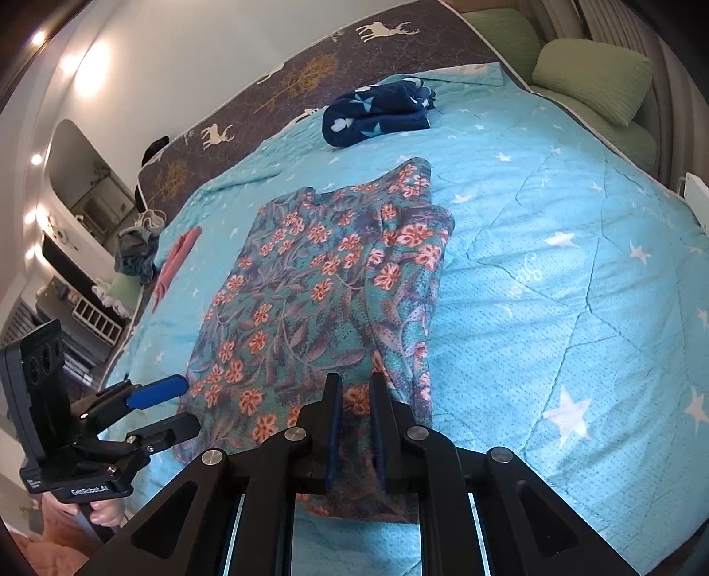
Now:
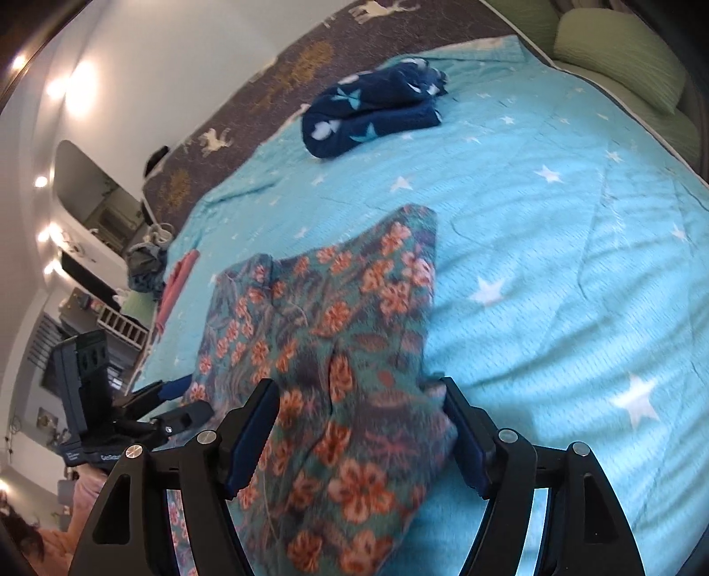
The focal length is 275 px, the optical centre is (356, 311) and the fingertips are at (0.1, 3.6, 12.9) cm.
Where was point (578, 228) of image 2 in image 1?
[516, 178]
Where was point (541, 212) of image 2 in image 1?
[492, 172]
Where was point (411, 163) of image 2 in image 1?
[408, 148]
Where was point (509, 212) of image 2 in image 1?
[473, 171]
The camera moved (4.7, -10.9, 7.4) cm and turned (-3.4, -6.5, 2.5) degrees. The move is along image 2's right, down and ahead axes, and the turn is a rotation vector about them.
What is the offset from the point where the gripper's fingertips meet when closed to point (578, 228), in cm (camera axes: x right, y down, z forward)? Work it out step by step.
Match in image 1: (516, 178)
Lens distortion: too large to triangulate
Estimated depth ≈ 12.6 cm
Right of the camera ≈ 14.1 cm
Down from the camera ≈ -5.3 cm
From the fingertips = (right, down, depth) - fingertips = (14.1, -5.3, 12.6) - (0.1, 3.6, 12.9) = (14.0, -8.9, -0.3) cm
Between the fingers? no
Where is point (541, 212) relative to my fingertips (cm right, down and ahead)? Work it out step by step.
Match in image 1: (492, 172)
Lens distortion: too large to triangulate
Estimated depth ≈ 14.6 cm
Right of the camera ≈ 12.5 cm
Down from the camera ≈ -6.7 cm
From the fingertips = (right, down, depth) - fingertips = (12.5, -6.7, 14.6) - (0.1, 3.6, 12.9) = (12.4, -10.3, 1.7) cm
Between the fingers? no
